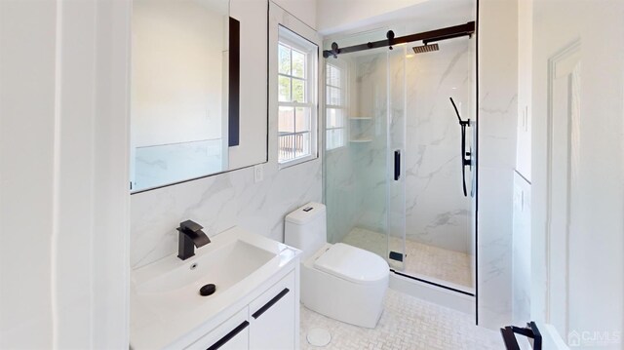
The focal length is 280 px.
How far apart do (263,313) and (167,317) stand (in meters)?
0.36

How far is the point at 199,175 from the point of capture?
4.63 ft

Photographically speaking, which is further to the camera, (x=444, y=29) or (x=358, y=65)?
(x=358, y=65)

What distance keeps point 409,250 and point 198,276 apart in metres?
2.30

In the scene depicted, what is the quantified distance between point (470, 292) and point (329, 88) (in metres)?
2.01

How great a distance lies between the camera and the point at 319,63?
7.89ft

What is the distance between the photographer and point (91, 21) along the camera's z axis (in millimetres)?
285

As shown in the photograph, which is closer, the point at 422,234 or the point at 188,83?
the point at 188,83

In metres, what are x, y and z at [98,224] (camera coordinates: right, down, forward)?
(-0.23, 0.05, 0.30)

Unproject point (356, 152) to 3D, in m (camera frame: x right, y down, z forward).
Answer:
(0.45, -0.23, 2.80)

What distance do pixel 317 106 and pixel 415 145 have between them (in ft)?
4.15

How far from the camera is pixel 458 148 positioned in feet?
9.25

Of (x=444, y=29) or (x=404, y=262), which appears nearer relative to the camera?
(x=444, y=29)

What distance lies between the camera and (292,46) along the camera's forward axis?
7.04ft

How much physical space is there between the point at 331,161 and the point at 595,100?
7.51 ft

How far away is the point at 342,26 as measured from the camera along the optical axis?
7.36 feet

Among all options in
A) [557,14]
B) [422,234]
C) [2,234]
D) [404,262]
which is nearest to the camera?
[2,234]

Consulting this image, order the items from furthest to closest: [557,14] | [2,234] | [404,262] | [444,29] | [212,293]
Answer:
[404,262] → [444,29] → [212,293] → [557,14] → [2,234]

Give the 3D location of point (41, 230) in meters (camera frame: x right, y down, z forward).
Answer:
(-0.25, 0.05, 0.26)

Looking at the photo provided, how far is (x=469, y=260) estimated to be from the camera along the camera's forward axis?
265cm

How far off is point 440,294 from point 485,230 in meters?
0.63

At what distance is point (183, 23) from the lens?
4.32 ft

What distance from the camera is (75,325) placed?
0.91 feet
